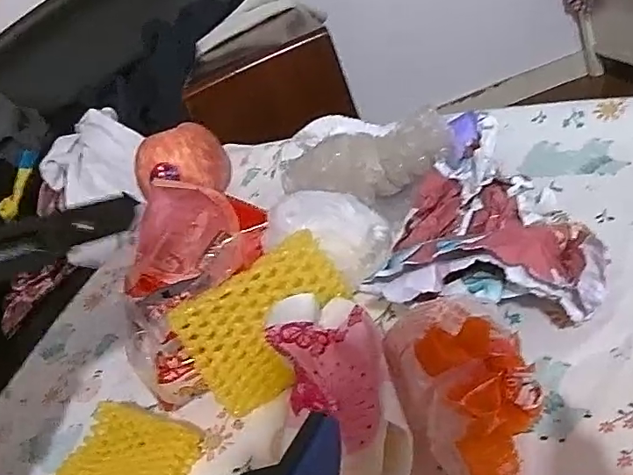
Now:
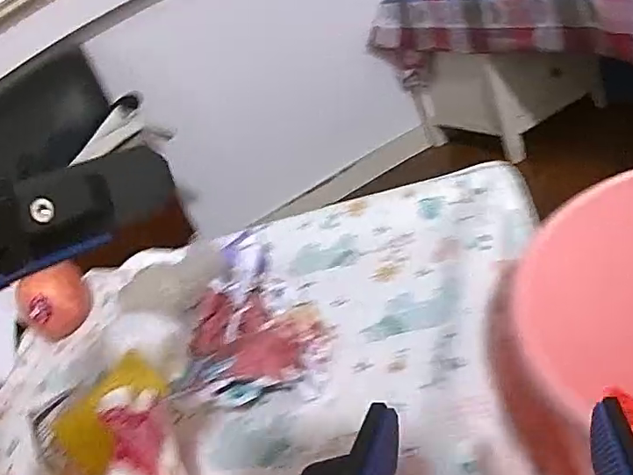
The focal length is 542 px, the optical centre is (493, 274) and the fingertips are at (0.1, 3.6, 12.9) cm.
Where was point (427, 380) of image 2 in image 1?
out of view
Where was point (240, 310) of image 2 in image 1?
[470, 207]
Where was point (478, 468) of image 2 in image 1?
out of view
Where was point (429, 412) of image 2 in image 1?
out of view
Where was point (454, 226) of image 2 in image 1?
out of view
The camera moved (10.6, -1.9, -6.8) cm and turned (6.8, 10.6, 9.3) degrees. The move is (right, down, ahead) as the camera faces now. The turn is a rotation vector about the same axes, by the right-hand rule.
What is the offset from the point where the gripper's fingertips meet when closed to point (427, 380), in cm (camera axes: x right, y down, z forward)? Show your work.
Match in image 1: out of view, so can't triangulate
Depth ≈ 27.5 cm
Right of the camera = (x - centre x) × depth / focal length = (427 - 493) × 27.5 / 542 = -3.3 cm
Down from the camera = (y - centre y) × depth / focal length = (380 - 274) × 27.5 / 542 = 5.4 cm
Offset = (right, down, depth) - fingertips = (-3.3, 5.4, 27.5) - (0.1, 3.6, 12.9) = (-3.4, 1.8, 14.6) cm
Would the fingertips close on that exact spot? no
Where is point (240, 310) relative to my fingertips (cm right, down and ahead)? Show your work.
Match in image 1: (470, 207)
Lens distortion: too large to triangulate
Depth ≈ 33.3 cm
Right of the camera ≈ -16.9 cm
Down from the camera ≈ 2.4 cm
Offset = (right, down, depth) - fingertips = (-16.9, 2.4, 33.3) - (0.1, 3.6, 12.9) = (-17.0, -1.2, 20.4) cm
Would the fingertips close on that exact spot? no
